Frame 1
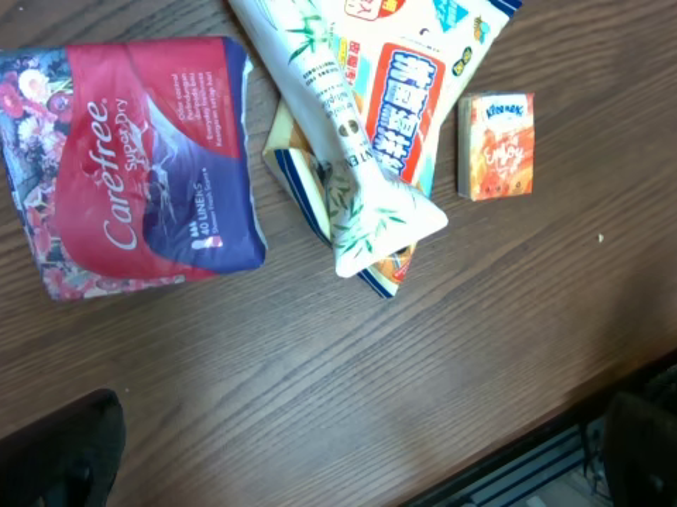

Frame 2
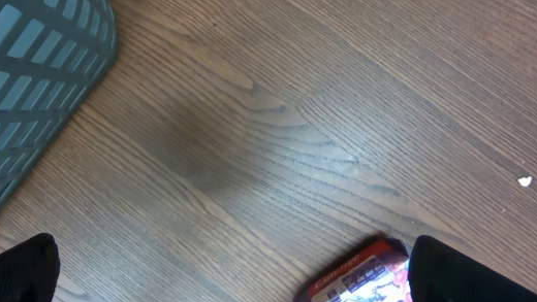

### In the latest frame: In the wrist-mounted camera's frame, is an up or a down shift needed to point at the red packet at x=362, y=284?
In image space, the end effector points at the red packet at x=362, y=284 after moving down.

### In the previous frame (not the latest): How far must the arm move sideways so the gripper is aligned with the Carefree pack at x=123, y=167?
The off-center distance of the Carefree pack at x=123, y=167 from the gripper centerline is 12.0 cm to the left.

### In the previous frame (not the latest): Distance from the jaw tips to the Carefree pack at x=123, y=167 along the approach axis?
Only counting the approach direction, the Carefree pack at x=123, y=167 is forward of the fingertip plane by 15.8 cm.

